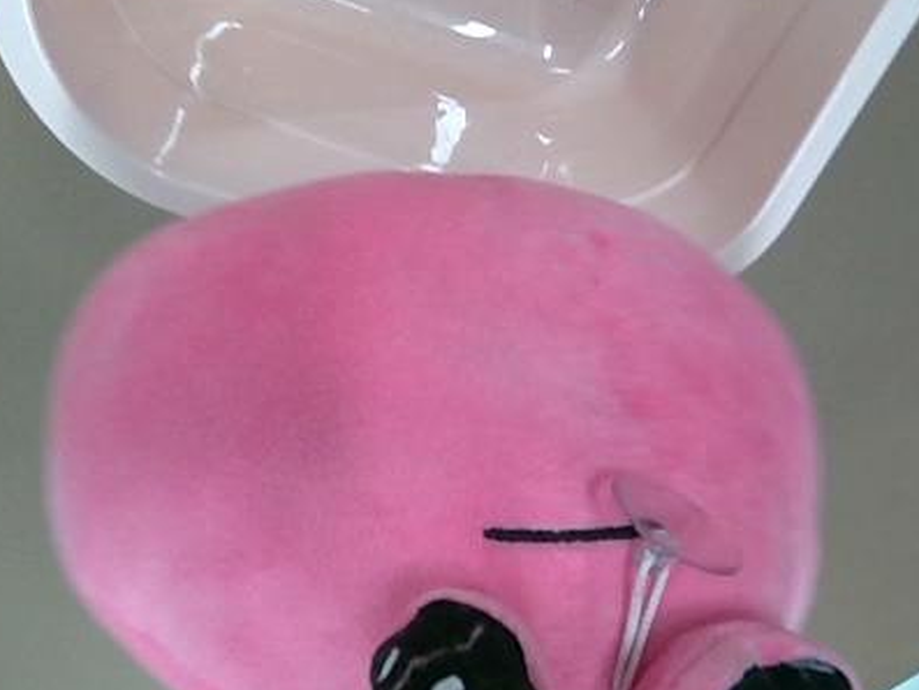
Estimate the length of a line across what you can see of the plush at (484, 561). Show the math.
Physical size: about 16.8 cm
Edge pixels: (103, 623), (816, 509)
Apparent size = sqrt((816 - 103)^2 + (623 - 509)^2) = 722 px
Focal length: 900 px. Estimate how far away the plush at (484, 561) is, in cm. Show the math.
Distance = focal length * physical size / apparent size = 900 * 16.8 / 722 = 20.9 cm
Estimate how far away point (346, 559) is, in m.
0.187
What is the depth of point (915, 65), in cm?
40.6
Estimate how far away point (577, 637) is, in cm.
17.9
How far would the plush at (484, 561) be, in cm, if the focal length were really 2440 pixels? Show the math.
Distance = focal length * physical size / apparent size = 2440 * 16.8 / 722 = 56.8 cm
